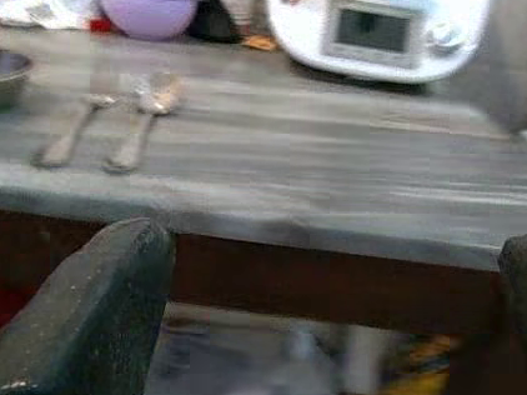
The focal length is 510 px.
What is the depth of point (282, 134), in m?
0.43
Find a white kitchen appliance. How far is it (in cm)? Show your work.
Pixel: (385, 8)
Edges: (267, 8), (490, 8)
Apparent span = 490 - 267 = 223 px
Physical span ≈ 28.0 cm
Depth = focal length * physical span / apparent span = 510 * 28.0 / 223 = 64.0 cm
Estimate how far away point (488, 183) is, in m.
0.39
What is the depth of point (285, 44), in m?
0.63
